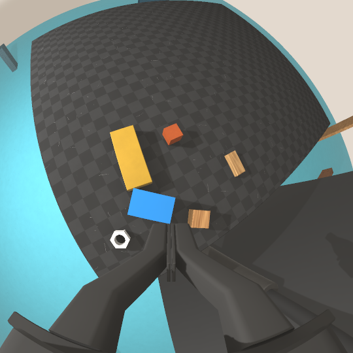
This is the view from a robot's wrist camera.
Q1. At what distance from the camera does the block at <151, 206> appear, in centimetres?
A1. It's roughly 29.6 cm from the lens.

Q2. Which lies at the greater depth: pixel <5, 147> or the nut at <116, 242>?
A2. Pixel <5, 147>, by depth.

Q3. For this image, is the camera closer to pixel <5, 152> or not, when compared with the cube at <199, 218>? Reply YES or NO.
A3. NO

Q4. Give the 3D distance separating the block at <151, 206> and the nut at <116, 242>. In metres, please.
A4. approx 0.125 m

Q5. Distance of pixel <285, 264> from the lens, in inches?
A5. Its depth is about 19.2 in.

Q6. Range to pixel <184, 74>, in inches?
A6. Close to 17.3 in.

